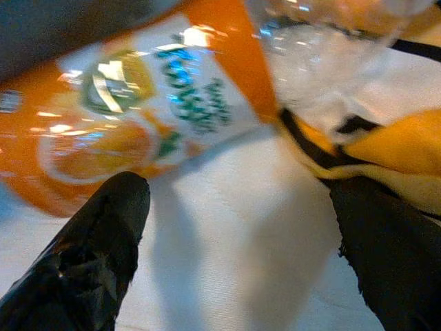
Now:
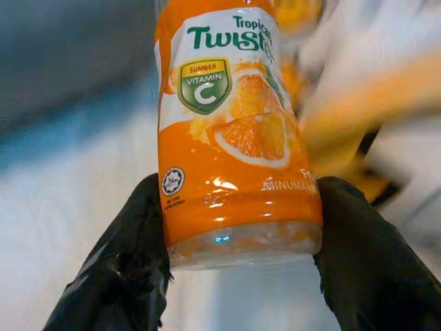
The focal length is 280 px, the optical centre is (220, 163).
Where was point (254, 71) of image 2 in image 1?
moved
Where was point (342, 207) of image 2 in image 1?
on the gripper
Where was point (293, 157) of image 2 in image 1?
moved
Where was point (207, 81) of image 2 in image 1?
moved
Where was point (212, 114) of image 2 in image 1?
moved
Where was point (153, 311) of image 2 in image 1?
on the gripper
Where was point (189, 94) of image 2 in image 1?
moved
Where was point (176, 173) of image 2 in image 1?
moved
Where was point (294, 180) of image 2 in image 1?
moved
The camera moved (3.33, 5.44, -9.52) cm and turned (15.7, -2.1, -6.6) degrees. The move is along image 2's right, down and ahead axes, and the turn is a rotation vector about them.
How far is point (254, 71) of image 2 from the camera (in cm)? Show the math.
Match in image 1: it moved, so can't triangulate
Estimated depth ≈ 8.9 cm
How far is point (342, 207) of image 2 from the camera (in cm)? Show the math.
Match in image 1: it moves with the camera, so can't triangulate
Estimated depth ≈ 7.2 cm
